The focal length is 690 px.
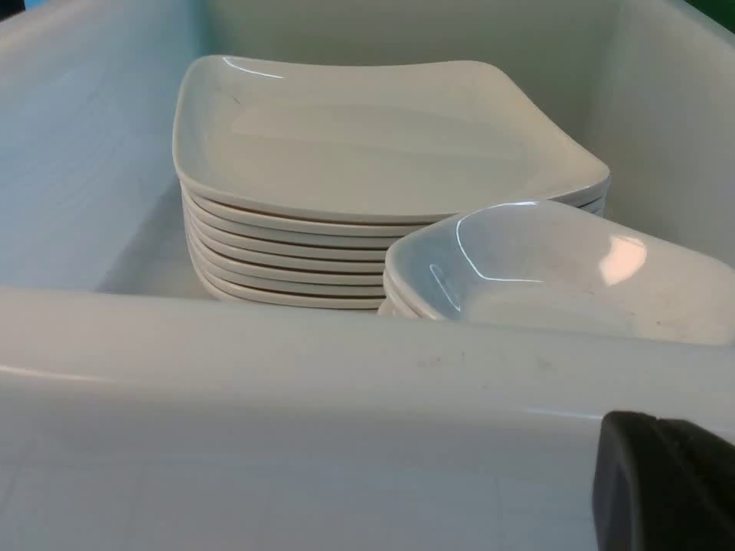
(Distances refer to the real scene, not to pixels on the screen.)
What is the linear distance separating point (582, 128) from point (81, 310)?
1.782 feet

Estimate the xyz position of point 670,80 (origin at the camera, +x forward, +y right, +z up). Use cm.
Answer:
(45.9, 20.3, 13.1)

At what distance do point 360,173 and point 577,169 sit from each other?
12.6cm

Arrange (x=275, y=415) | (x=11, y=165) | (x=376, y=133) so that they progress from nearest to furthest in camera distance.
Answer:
(x=275, y=415) → (x=11, y=165) → (x=376, y=133)

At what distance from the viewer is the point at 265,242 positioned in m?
0.344

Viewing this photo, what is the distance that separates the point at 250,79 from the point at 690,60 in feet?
0.984

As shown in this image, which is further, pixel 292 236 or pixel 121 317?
pixel 292 236

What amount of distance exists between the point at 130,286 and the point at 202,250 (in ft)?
0.270

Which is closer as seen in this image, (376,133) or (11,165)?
(11,165)

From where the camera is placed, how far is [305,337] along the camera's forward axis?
0.154m

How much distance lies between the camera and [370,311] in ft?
1.200

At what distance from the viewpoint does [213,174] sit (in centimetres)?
39.0

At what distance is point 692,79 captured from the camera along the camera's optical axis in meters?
0.426

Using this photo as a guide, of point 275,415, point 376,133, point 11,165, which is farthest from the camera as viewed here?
point 376,133

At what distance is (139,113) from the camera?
0.476 m

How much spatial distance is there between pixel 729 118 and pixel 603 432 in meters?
0.329

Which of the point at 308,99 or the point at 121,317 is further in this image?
the point at 308,99

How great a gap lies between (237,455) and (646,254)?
0.680 ft

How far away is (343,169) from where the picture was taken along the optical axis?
419 mm

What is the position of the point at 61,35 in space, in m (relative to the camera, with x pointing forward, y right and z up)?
(0.371, -0.159, 0.125)

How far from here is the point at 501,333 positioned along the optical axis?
0.525ft

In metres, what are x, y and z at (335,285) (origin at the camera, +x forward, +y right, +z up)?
(0.356, -0.016, -0.005)

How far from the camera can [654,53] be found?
49.3 centimetres
